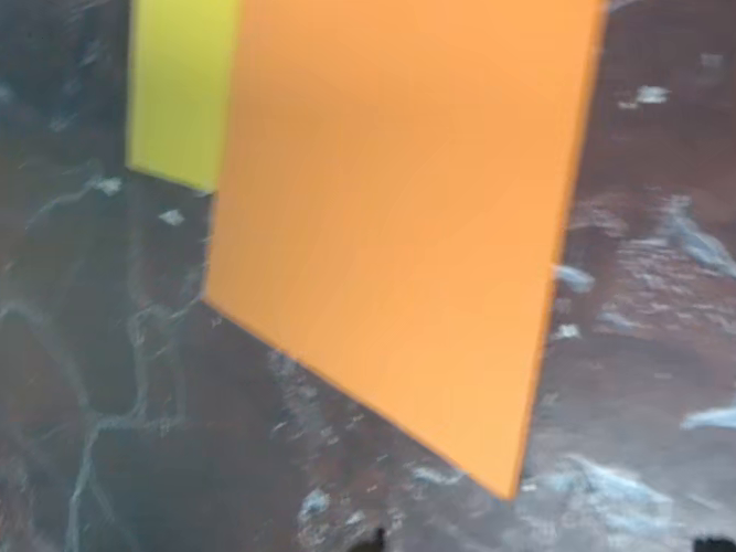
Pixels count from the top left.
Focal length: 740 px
Please report the distance between the lens and the spot at 252,304. A rough figure will do. Don't use digits.
Two hundred eighty-four millimetres.

Tell me the distance from the viewpoint to the spot at 155,496. A rough figure will do. Don't use digits.
Three hundred fifty-four millimetres.

Find the depth of the spot at 333,19. A rough figure will do. Don't use digits.
Two hundred thirty-eight millimetres.

